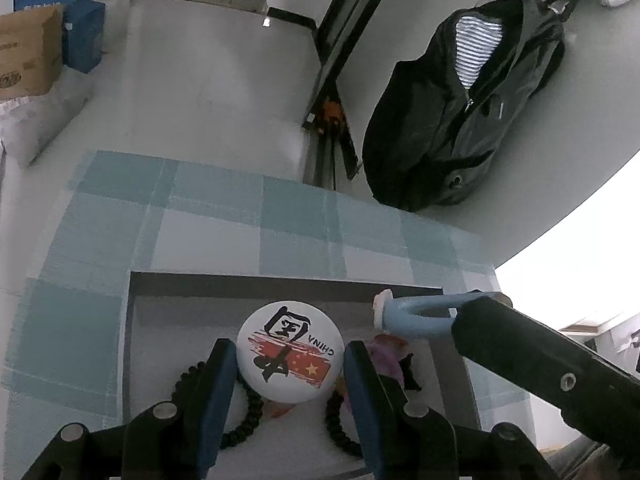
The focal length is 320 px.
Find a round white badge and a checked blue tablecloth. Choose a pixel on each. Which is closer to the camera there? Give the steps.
Round white badge: at (290, 353), depth ≈ 11.8 cm
Checked blue tablecloth: at (206, 209), depth ≈ 23.0 cm
Comparison: 11.8 < 23.0
Closer: round white badge
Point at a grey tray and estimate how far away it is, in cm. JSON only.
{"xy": [164, 302], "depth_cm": 15.1}
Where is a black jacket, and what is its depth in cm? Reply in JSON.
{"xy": [466, 110], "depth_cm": 37.4}
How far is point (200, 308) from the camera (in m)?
0.162
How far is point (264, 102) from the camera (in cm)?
107.4
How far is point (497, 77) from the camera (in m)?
0.320
